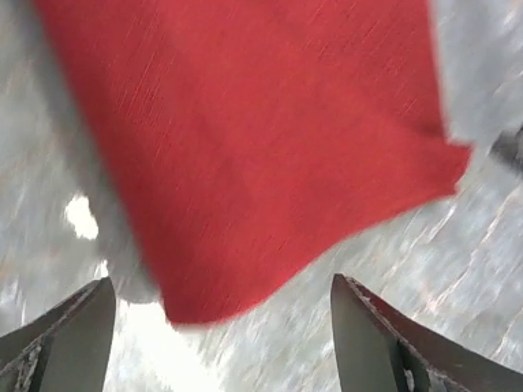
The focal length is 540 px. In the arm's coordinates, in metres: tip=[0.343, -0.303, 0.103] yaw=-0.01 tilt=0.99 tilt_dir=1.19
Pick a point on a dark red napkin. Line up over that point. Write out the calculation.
Dark red napkin: pixel (239, 37)
Spot straight below the gripper: (119, 271)
Gap right in the picture ≈ 0.048 m
Gap up in the picture ≈ 0.103 m
Picture right, in the arm's axes = (cos(yaw), sin(yaw)) = (cos(-0.01), sin(-0.01)) = (1.000, -0.010)
Picture up, in the arm's axes = (-sin(yaw), cos(yaw)) = (0.010, 1.000)
Move = gap right · picture right + gap up · picture up = 0.048 · (1.000, -0.010) + 0.103 · (0.010, 1.000) = (0.049, 0.103) m
New position = tip + move = (0.343, -0.303) + (0.049, 0.103) = (0.392, -0.200) m
Distance to move = √(0.049² + 0.103²) = 0.114 m
Lined up to begin with (within 0.02 m)? 0.114 ≥ 0.02, so no
